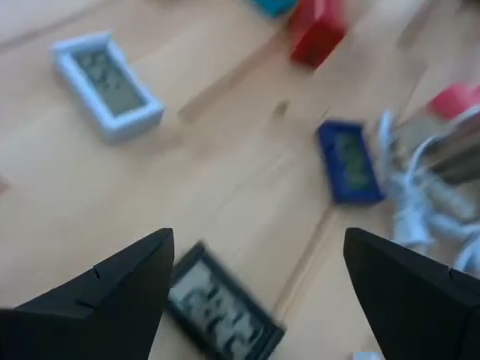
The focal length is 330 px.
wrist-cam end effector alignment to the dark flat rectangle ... Left by 1.5 cm / down by 5.5 cm.
